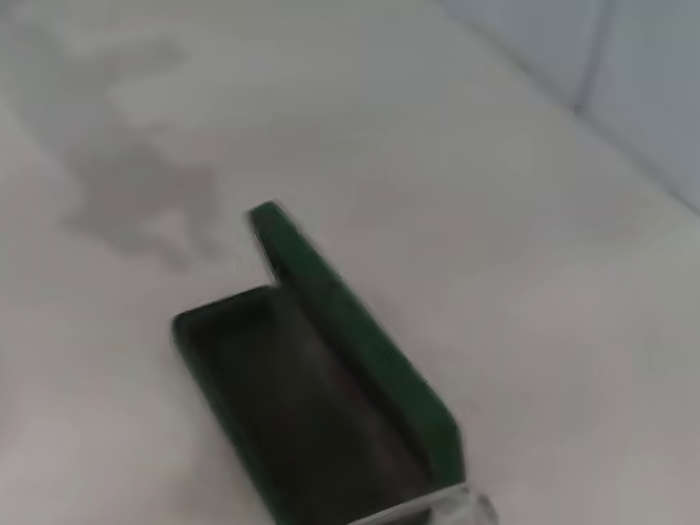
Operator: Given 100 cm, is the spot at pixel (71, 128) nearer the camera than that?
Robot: Yes
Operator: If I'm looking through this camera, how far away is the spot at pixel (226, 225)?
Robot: 50.0 cm
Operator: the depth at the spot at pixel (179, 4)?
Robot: 71.9 cm
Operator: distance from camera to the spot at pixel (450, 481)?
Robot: 34.2 cm
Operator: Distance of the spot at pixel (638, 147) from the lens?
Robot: 59.6 cm
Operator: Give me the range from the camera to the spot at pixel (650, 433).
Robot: 41.7 cm
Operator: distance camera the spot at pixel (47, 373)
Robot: 40.1 cm
